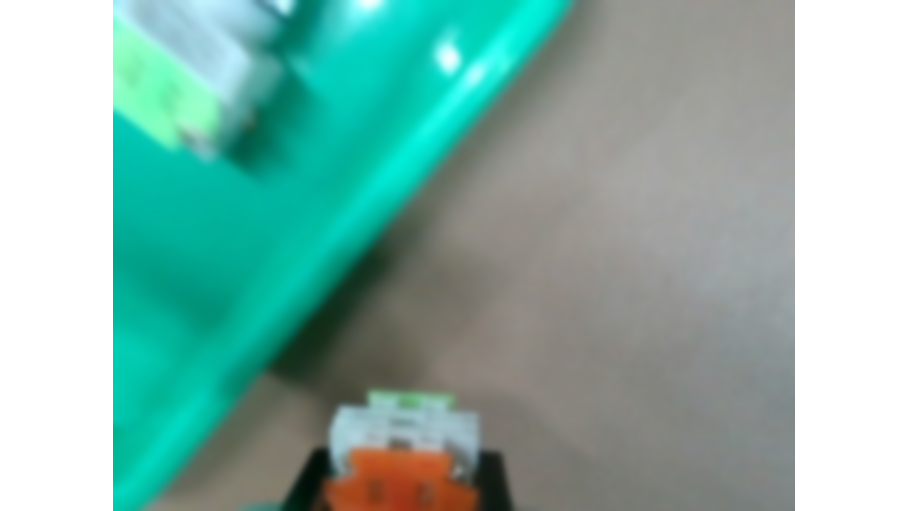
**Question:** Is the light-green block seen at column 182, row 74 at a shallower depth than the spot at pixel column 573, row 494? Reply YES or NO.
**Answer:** YES

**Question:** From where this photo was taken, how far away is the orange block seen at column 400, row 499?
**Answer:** 13 centimetres

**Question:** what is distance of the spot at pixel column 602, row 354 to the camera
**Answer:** 19 centimetres

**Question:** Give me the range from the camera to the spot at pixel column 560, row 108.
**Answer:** 17 centimetres

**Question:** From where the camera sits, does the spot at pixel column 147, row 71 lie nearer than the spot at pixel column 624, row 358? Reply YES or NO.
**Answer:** YES

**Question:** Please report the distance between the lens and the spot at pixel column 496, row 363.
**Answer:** 19 centimetres

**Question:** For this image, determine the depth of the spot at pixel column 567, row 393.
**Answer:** 20 centimetres

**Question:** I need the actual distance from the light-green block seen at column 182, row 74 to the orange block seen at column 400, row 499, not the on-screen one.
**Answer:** 12 centimetres

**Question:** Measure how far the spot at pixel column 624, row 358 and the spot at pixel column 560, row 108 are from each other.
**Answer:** 8 centimetres

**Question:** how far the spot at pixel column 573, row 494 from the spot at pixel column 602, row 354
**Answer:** 6 centimetres

